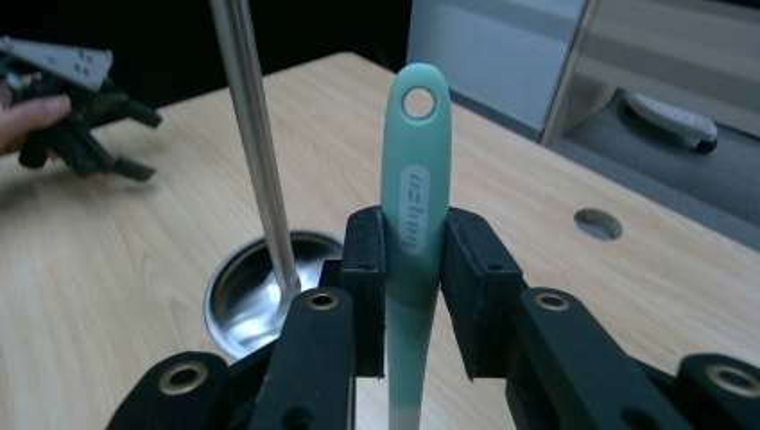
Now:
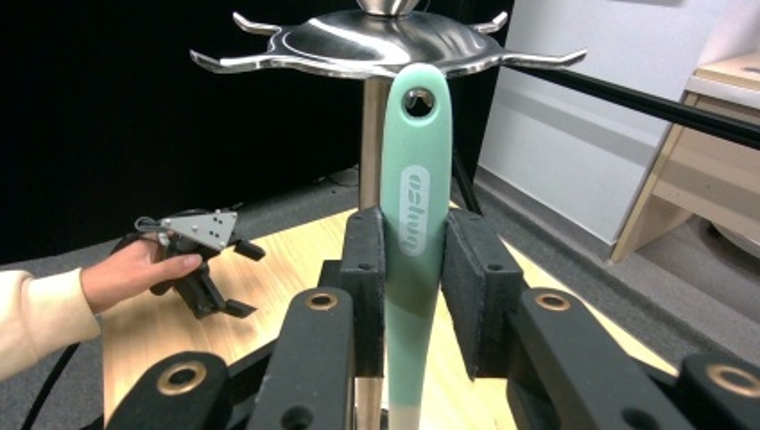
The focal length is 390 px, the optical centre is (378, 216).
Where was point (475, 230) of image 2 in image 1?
on the gripper
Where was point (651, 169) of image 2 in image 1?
[572, 45]
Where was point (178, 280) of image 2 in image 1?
[44, 130]
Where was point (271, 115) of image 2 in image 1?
[172, 22]
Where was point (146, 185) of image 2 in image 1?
hidden
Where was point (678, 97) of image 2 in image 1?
out of view
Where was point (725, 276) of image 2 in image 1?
[638, 149]
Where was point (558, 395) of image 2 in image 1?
on the gripper
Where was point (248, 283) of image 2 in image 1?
[147, 151]
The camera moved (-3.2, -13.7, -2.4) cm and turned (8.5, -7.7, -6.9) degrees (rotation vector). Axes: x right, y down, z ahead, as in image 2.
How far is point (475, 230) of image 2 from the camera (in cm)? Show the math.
Match in image 1: it moves with the camera, so can't triangulate
Estimated depth ≈ 9.2 cm
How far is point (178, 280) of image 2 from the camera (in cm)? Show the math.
Match in image 1: (44, 130)
Lens distortion: small
Corrected for the turn = (44, 130) rotated by (-8.5, 7.7, 6.9) degrees = (140, 163)
Shift in y = 163 - 280 = -117 px
Pixels from centre = 163 - 216 = -53 px
Depth = (focal length * move down - pixels from centre * move ahead) / shift = (390 * (-13.7) - (-53) * (-2.4)) / (-117) = (-5343 - 127.2) / (-117) = -5470.2 / (-117) = 46.8 cm
